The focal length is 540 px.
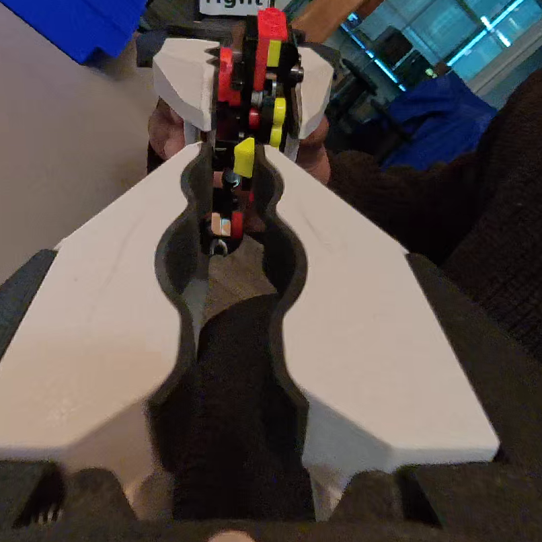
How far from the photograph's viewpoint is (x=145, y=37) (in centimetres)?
23.3

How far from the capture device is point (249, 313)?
0.35 meters

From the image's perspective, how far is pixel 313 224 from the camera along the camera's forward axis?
10.2 centimetres

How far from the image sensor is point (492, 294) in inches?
10.10

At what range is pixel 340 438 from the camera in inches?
2.82

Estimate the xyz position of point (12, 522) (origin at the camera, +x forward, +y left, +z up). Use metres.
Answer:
(0.060, 0.027, -0.026)

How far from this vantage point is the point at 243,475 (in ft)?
0.81

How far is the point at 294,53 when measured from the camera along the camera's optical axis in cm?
14.7

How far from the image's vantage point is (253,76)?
146 millimetres

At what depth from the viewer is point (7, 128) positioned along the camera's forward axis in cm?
31.4
